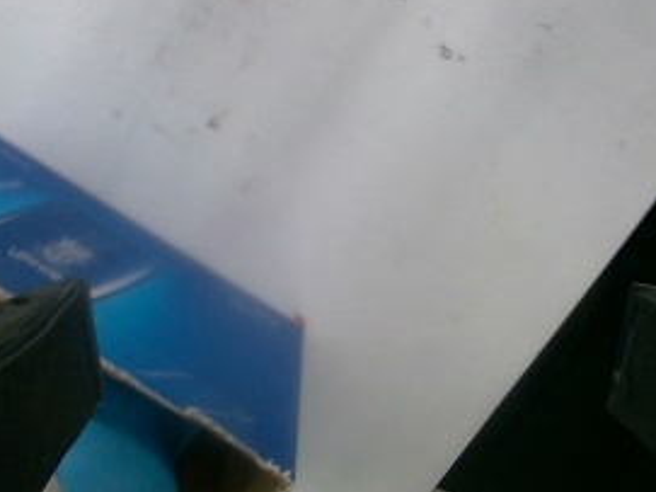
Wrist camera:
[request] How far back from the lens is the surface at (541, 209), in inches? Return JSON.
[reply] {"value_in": 13.2}
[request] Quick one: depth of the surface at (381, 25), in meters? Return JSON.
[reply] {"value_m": 0.313}
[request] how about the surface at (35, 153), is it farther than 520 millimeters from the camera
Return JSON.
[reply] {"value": false}
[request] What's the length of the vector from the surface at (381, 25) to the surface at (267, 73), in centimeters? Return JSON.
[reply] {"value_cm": 7.2}
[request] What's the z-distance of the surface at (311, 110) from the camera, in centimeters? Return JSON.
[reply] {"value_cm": 31.9}
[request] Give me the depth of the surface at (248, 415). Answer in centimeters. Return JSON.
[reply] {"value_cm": 19.9}
